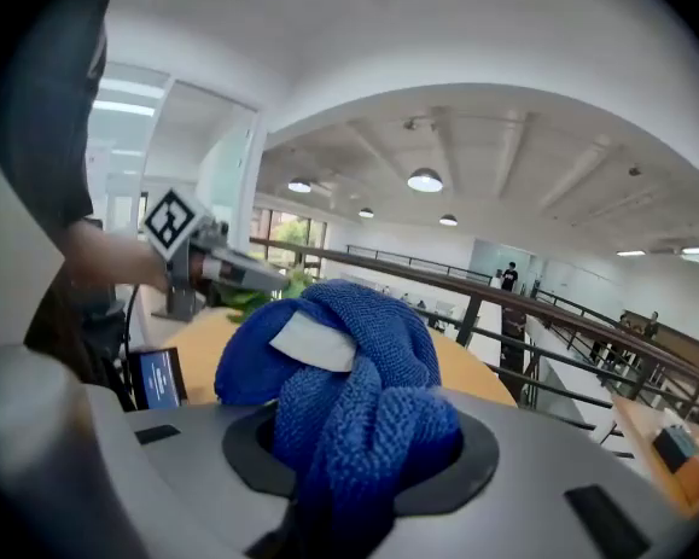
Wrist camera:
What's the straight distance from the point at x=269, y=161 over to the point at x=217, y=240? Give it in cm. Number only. 516.7
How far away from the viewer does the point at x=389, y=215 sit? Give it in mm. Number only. 5896
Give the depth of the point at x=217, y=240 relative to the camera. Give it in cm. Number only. 21.1
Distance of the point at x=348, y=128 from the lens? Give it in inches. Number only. 122.3
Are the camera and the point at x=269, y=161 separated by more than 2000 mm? Yes
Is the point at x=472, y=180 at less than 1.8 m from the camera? No
